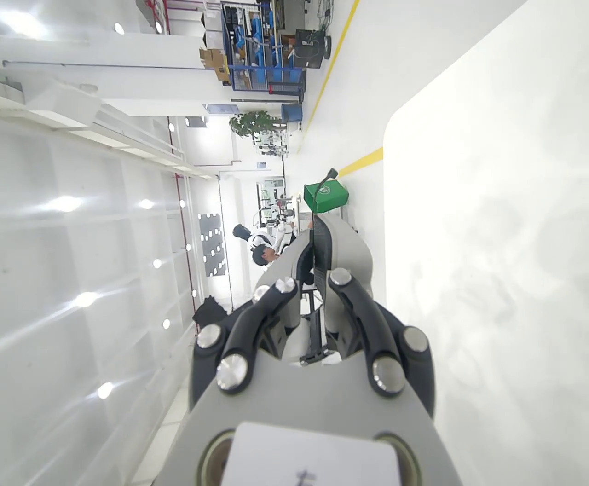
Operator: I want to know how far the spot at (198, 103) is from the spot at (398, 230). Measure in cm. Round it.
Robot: 512
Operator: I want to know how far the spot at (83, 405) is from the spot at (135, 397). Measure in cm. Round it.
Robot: 106
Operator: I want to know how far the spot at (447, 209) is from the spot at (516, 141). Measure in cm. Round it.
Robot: 10
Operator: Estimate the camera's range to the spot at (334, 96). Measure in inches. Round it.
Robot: 107
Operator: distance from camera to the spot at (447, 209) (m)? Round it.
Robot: 0.27
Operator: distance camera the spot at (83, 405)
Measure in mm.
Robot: 3360
